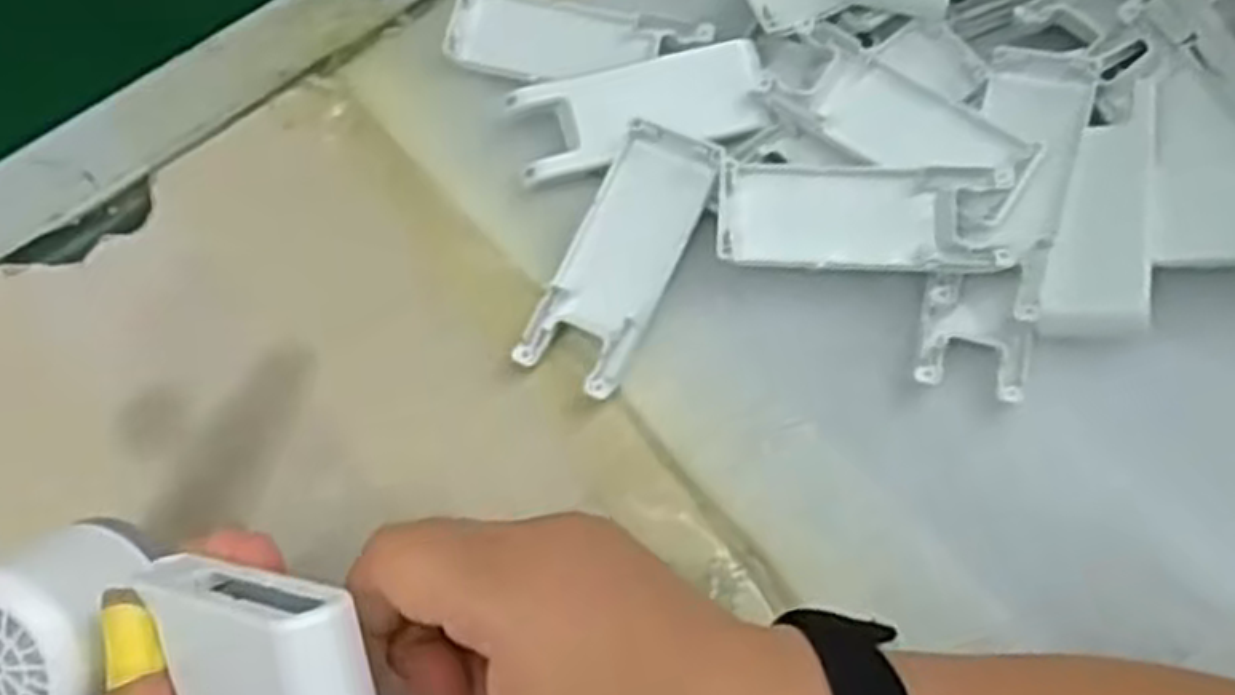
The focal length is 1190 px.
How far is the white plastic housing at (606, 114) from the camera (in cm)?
47.6
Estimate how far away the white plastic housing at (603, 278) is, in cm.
44.9
